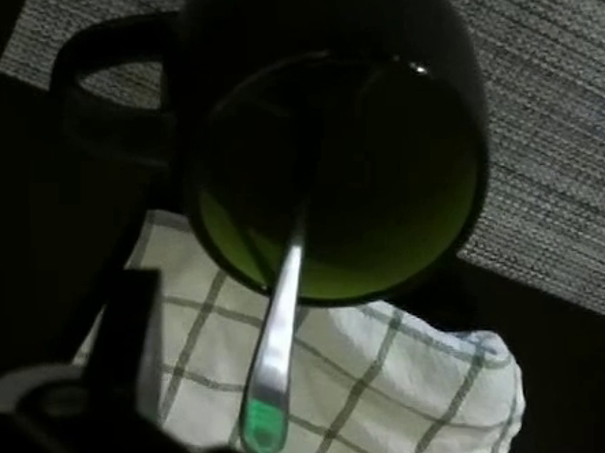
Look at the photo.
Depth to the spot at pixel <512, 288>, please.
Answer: I'd estimate 45.5cm.
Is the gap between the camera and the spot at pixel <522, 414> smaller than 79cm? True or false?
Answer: true
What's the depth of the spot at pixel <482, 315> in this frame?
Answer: Depth: 46.2cm.
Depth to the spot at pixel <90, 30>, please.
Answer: About 32.4cm.
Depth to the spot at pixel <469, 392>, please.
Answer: It's 43.5cm away.
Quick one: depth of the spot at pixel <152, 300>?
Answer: That's 14.3cm.
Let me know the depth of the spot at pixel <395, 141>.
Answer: Roughly 28.6cm.
